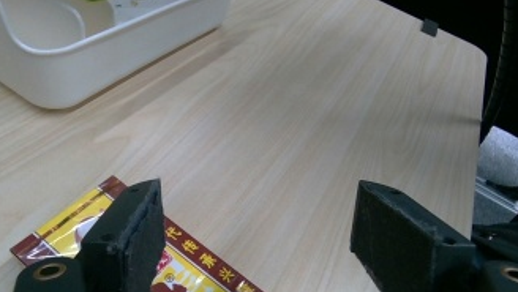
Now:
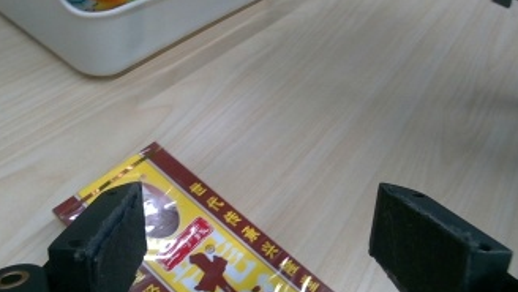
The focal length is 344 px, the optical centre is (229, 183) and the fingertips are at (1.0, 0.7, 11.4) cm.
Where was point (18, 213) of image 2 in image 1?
out of view
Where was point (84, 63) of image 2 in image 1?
[40, 98]
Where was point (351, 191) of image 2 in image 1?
[302, 212]
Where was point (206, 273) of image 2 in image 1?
out of view
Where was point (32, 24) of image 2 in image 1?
out of view
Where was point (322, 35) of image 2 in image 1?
[272, 63]
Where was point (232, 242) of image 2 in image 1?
[191, 269]
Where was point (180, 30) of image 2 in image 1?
[136, 62]
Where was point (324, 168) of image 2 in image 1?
[277, 190]
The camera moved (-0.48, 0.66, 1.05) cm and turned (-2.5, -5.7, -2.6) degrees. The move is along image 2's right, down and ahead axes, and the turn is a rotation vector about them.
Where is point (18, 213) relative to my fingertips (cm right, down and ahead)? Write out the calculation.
Match in image 1: out of view, so can't triangulate
Estimated depth ≈ 16.6 cm
Right of the camera = (x − centre x) × depth ÷ focal length = (18 − 229) × 16.6 ÷ 344 = -10.2 cm
Down from the camera = (y − centre y) × depth ÷ focal length = (213 − 183) × 16.6 ÷ 344 = 1.4 cm
Offset = (right, down, depth) − fingertips = (-10.2, 1.4, 16.6) − (1.0, 0.7, 11.4) = (-11.2, 0.7, 5.2) cm
If I closed now, would that point be between the fingertips? no
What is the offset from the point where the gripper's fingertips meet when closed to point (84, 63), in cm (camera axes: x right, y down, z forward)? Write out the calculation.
Match in image 1: (40, 98)
Lens distortion: small
With the camera's turn undone = (40, 98) rotated by (2.5, 5.7, 2.6) degrees = (85, 79)
Disparity in y = 79 − 63 = 16 px
Pixels from centre = 79 − 183 = -104 px
Depth = (focal length × move down − pixels from centre × move ahead) ÷ disparity = (344 × 0.66 − (-104) × 1.05) ÷ 16 = (227.04 − (-109.2)) ÷ 16 = 336.24 ÷ 16 = 21.0 cm
Right of the camera = (x − centre x) × depth ÷ focal length = (84 − 229) × 21.0 ÷ 344 = -8.9 cm
Down from the camera = (y − centre y) × depth ÷ focal length = (63 − 183) × 21.0 ÷ 344 = -7.3 cm
Offset = (right, down, depth) − fingertips = (-8.9, -7.3, 21.0) − (1.0, 0.7, 11.4) = (-9.9, -8.0, 9.6) cm
If I closed now, would that point be between the fingertips? no
